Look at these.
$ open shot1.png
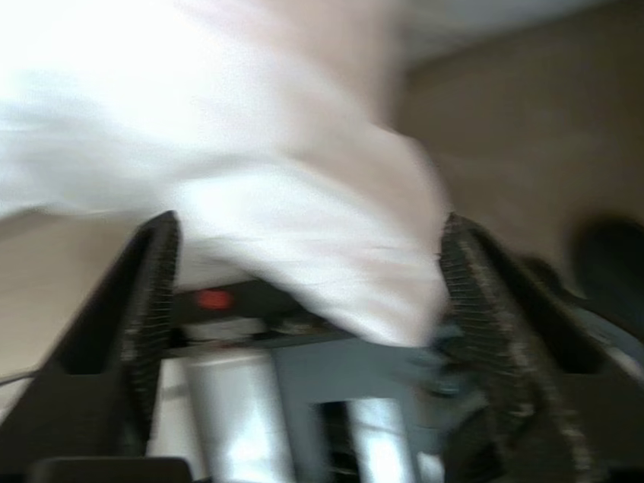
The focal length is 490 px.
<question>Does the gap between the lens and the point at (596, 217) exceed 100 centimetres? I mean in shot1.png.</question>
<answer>No.</answer>
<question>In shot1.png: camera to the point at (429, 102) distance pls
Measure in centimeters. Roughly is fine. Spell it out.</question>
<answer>Eighty-four centimetres.</answer>
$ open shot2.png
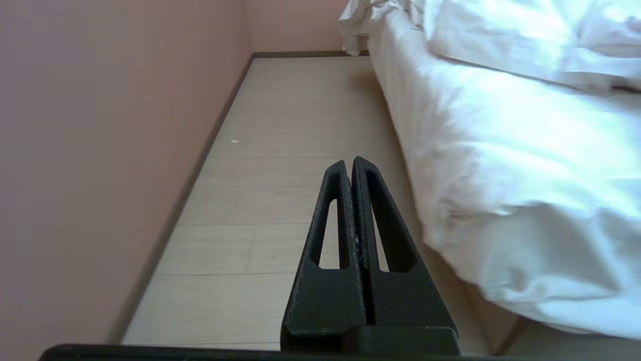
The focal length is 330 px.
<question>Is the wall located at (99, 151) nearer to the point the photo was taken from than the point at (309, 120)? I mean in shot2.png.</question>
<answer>Yes.</answer>
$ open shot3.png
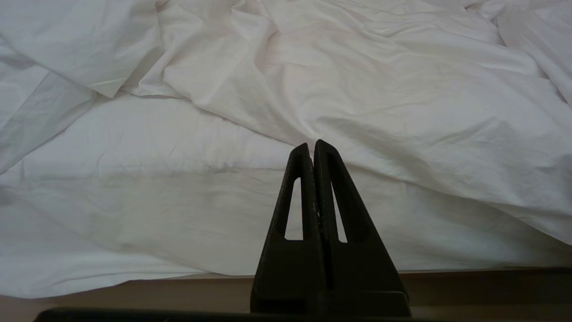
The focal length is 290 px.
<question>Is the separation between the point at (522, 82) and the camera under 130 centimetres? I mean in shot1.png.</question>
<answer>Yes.</answer>
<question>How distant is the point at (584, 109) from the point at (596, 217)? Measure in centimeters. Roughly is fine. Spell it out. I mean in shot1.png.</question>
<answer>Seventeen centimetres.</answer>
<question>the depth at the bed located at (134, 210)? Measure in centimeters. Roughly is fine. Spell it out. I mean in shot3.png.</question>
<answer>Forty-four centimetres.</answer>
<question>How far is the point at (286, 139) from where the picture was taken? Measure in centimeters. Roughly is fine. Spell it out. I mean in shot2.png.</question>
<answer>One hundred fifty-two centimetres.</answer>
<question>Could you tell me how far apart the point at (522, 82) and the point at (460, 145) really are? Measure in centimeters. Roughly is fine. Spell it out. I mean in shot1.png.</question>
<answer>Thirteen centimetres.</answer>
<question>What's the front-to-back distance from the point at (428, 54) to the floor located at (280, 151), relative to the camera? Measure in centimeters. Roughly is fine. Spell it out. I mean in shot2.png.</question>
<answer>Seventy-four centimetres.</answer>
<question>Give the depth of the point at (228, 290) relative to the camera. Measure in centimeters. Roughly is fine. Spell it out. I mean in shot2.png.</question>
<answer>Eighty-nine centimetres.</answer>
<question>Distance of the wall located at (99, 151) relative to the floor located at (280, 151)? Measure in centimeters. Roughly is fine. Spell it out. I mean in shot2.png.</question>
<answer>Seventy-eight centimetres.</answer>
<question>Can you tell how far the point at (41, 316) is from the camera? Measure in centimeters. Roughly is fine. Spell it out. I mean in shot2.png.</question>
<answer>Fifty-seven centimetres.</answer>
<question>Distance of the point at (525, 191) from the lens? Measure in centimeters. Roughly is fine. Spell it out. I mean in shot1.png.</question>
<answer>Eighty-one centimetres.</answer>
